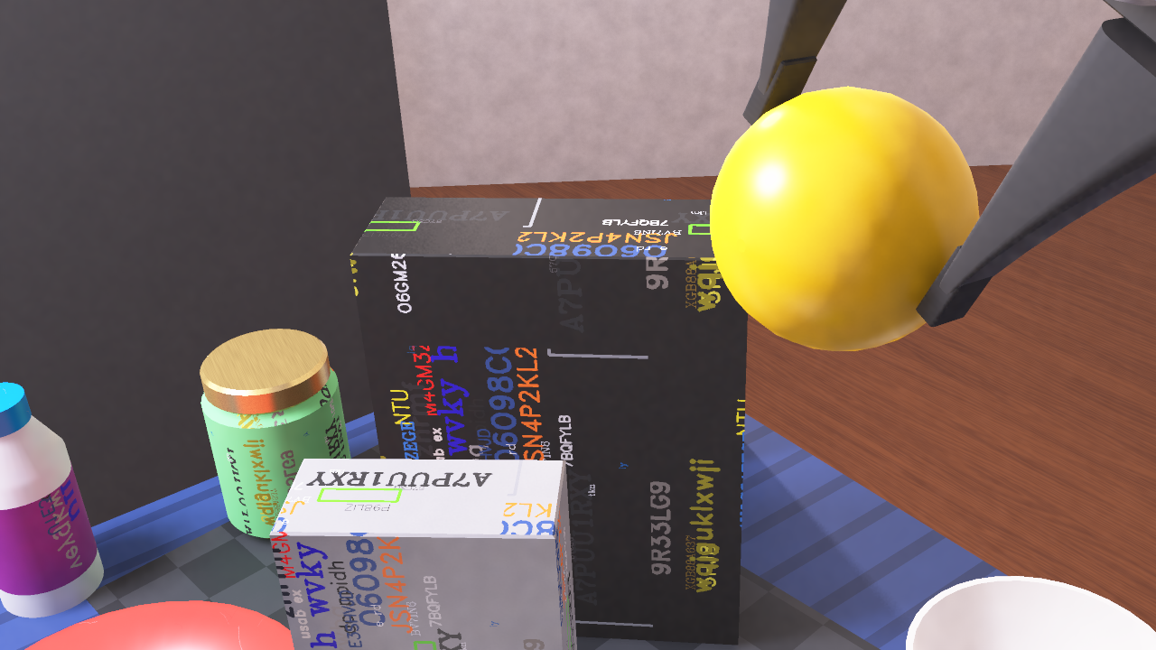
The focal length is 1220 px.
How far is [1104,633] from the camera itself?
53.3 cm

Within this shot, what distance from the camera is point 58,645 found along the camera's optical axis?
57.3cm

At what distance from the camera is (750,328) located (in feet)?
8.809

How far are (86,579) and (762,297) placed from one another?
462 mm

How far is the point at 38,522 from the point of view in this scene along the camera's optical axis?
23.21 inches

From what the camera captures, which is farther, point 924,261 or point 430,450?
point 430,450

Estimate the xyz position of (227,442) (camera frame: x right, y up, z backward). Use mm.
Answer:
(-180, -61, -625)

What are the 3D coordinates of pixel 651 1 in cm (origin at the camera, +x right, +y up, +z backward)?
(19.3, 85.0, -319.1)

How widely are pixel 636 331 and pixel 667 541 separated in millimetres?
110

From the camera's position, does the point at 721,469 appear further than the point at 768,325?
Yes

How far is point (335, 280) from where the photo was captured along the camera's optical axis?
1045 millimetres

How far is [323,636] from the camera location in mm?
387

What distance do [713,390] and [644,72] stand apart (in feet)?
9.426

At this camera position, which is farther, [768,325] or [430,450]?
[430,450]

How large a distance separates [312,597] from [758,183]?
0.641 feet

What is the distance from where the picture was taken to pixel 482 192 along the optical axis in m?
3.403

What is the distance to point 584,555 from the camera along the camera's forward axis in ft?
1.831
